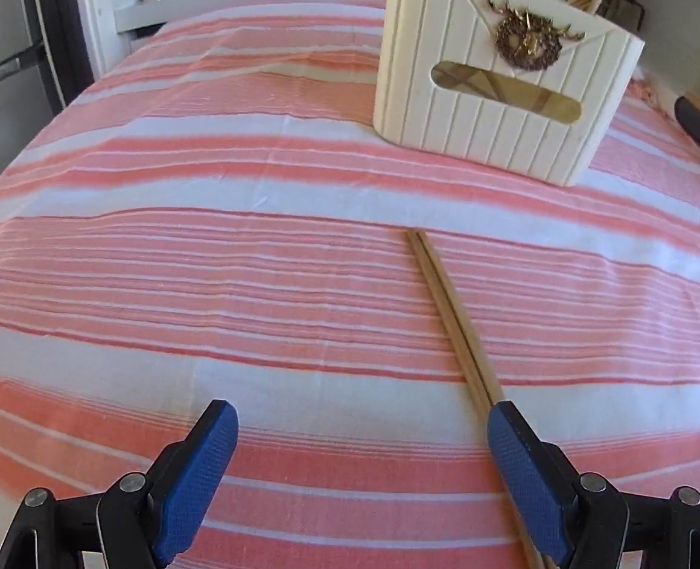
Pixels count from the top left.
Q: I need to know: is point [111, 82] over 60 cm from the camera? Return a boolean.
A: False
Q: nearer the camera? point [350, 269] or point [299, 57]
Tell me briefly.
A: Point [350, 269], by the look of it.
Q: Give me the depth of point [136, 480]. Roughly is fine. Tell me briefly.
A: Looks like 7 cm.
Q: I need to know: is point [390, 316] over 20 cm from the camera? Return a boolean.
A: False
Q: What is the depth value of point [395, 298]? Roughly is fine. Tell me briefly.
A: Around 16 cm.
